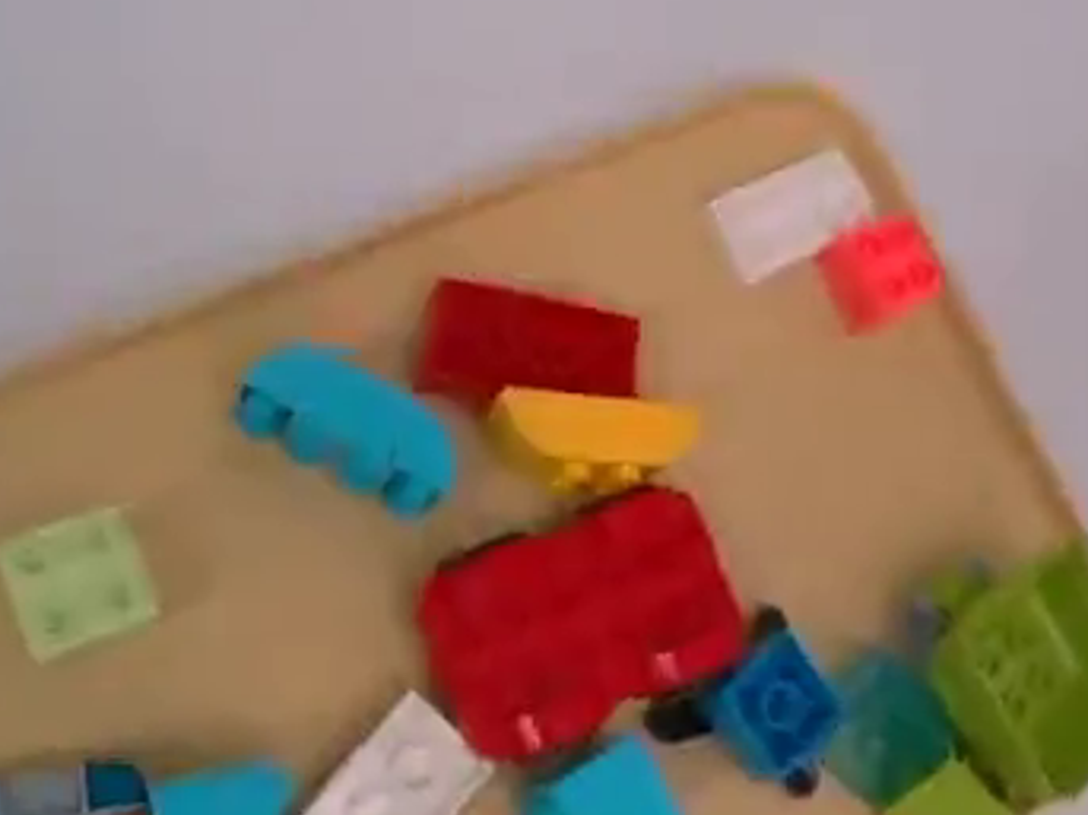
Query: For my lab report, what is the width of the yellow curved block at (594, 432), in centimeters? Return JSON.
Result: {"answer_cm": 2.7}
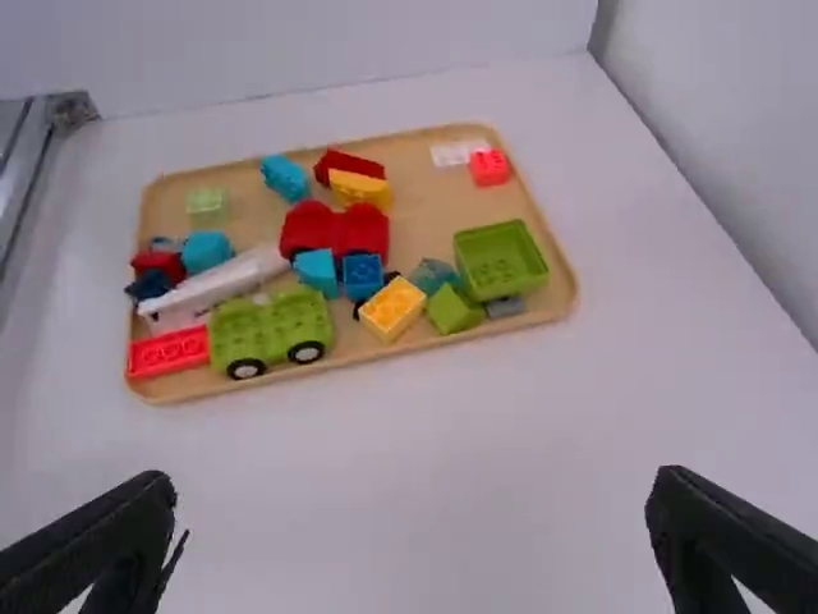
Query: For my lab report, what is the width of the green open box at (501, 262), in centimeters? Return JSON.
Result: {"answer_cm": 6.9}
